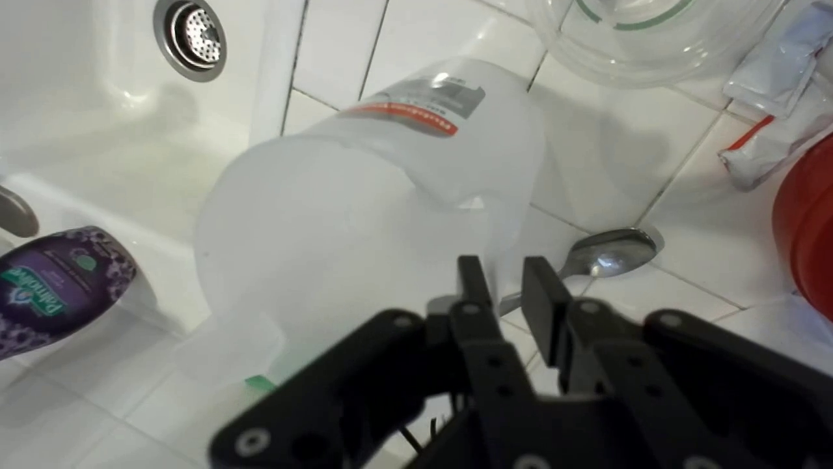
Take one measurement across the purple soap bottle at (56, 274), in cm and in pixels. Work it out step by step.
True size ≈ 10.5 cm
Edges: (44, 237), (74, 331)
Size in pixels = √((74 − 44)² + (331 − 237)²) = 99 px
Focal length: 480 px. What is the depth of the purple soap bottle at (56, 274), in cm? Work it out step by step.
Distance from the camera = focal length × true size ÷ size in pixels = 480 × 10.5 ÷ 99 = 50.9 cm
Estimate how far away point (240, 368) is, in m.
0.23
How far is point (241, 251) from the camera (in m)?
0.20
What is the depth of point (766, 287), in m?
0.33
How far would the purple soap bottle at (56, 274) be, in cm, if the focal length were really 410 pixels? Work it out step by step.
Distance from the camera = focal length × true size ÷ size in pixels = 410 × 10.5 ÷ 99 = 43.5 cm
